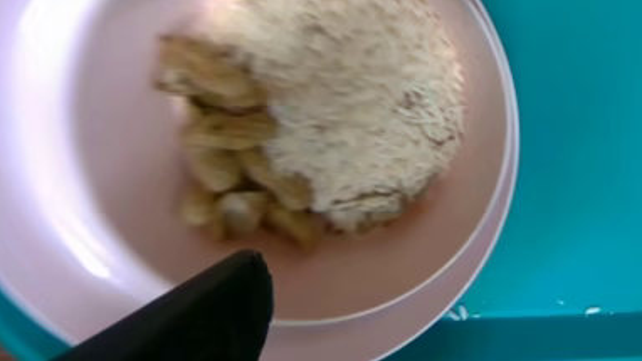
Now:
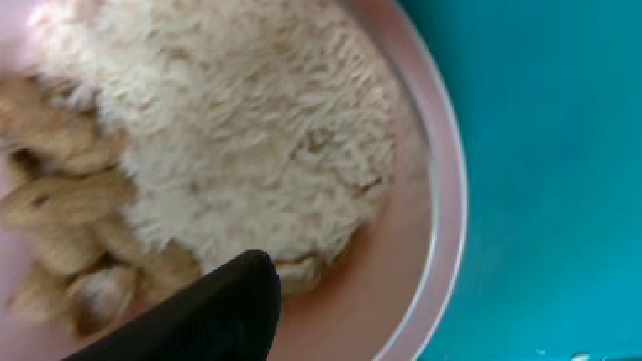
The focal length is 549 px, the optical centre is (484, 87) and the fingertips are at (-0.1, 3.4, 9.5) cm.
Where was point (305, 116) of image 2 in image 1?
[404, 81]
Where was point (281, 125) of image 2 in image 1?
[388, 86]
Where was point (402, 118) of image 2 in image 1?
[473, 89]
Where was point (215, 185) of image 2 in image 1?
[337, 127]
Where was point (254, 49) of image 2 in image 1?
[372, 30]
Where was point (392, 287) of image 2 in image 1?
[456, 223]
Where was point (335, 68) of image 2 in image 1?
[428, 47]
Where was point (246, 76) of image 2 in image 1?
[365, 49]
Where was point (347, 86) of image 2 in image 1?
[435, 62]
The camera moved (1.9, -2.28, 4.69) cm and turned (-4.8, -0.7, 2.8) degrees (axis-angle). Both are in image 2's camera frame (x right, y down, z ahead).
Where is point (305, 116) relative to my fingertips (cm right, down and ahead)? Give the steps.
Same point in image 1: (404, 81)
Lens distortion: small
Corrected for the turn = (404, 81) rotated by (4.8, 0.7, -2.8) degrees = (409, 39)
Shift in x = 409 − 305 = 104 px
Pixels from centre = 409 − 484 = -75 px
Depth = (focal length × move right − pixels from centre × move ahead) ÷ shift = (549 × 1.9 − (-75) × 4.69) ÷ 104 = (1043.1 − (-351.75)) ÷ 104 = 1394.85 ÷ 104 = 13.4 cm
Right of the camera = (x − centre x) × depth ÷ focal length = (305 − 484) × 13.4 ÷ 549 = -4.4 cm
Down from the camera = (y − centre y) × depth ÷ focal length = (116 − 87) × 13.4 ÷ 549 = 0.7 cm
From the fingertips = (right, down, depth) − fingertips = (-4.4, 0.7, 13.4) − (-0.1, 3.4, 9.5) = (-4.3, -2.7, 3.9) cm
Between the fingers? no
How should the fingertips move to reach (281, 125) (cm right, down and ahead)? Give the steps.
Same point in image 1: (388, 86)
Lens distortion: small
Corrected for the turn = (388, 86) rotated by (4.8, 0.7, -2.8) degrees = (394, 45)
Shift in x = 394 − 281 = 113 px
Pixels from centre = 394 − 484 = -90 px
Depth = (focal length × move right − pixels from centre × move ahead) ÷ shift = (549 × 1.9 − (-90) × 4.69) ÷ 113 = (1043.1 − (-422.1)) ÷ 113 = 1465.2 ÷ 113 = 13.0 cm
Right of the camera = (x − centre x) × depth ÷ focal length = (281 − 484) × 13.0 ÷ 549 = -4.8 cm
Down from the camera = (y − centre y) × depth ÷ focal length = (125 − 87) × 13.0 ÷ 549 = 0.9 cm
From the fingertips = (right, down, depth) − fingertips = (-4.8, 0.9, 13.0) − (-0.1, 3.4, 9.5) = (-4.7, -2.5, 3.5) cm
Between the fingers? no
